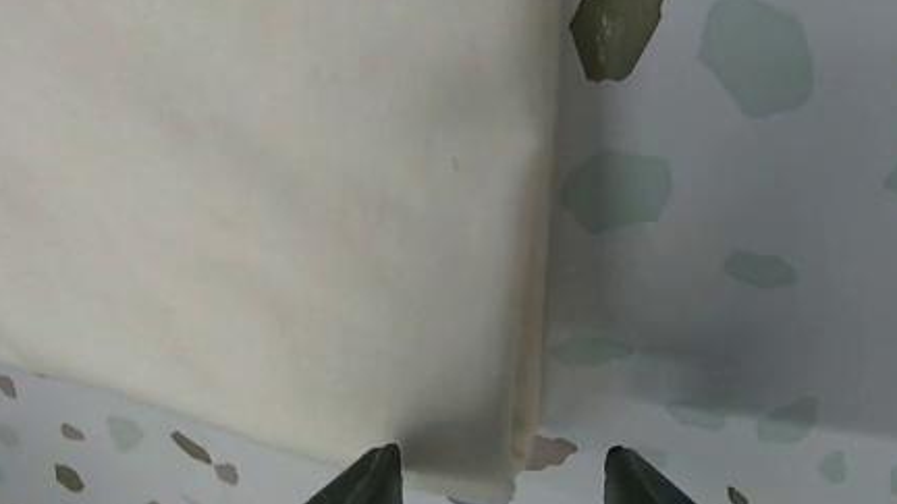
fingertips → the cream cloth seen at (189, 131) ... 79 millimetres
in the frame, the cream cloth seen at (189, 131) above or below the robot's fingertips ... above
